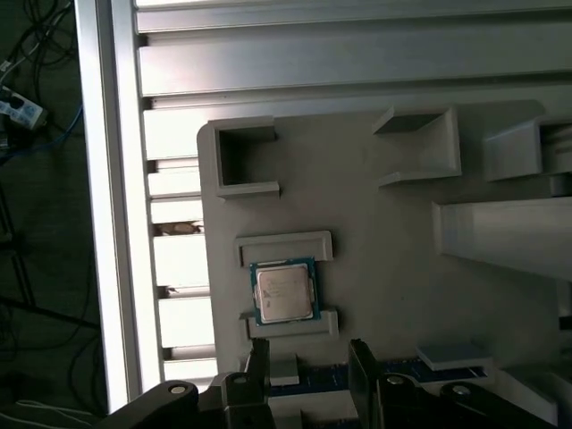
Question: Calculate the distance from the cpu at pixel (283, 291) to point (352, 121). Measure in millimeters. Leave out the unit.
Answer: 111

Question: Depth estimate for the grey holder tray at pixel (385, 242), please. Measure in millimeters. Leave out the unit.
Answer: 219

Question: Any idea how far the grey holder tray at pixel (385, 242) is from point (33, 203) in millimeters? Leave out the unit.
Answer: 1179

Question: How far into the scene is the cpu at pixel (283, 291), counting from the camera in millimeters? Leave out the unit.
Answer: 205

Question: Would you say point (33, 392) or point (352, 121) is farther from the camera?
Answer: point (33, 392)

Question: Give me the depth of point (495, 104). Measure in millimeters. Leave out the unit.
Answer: 219

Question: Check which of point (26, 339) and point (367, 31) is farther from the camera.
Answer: point (26, 339)

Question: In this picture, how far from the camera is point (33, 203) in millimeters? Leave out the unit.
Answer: 1058

